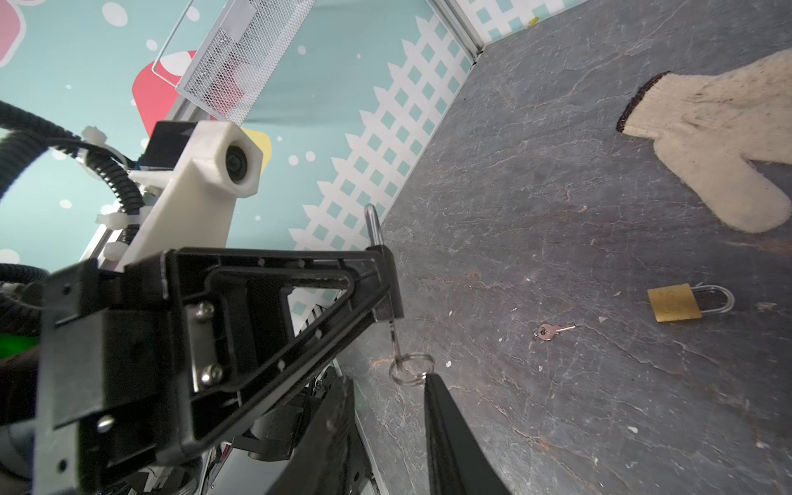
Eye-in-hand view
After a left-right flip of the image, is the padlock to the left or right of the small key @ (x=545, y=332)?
left

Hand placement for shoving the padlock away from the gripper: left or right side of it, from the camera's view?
left

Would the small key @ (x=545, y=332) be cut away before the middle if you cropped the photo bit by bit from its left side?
no

